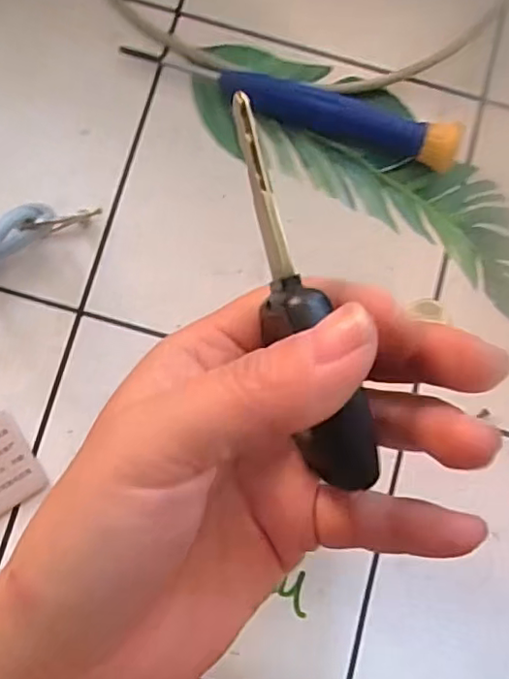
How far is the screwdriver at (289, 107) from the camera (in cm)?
21.2
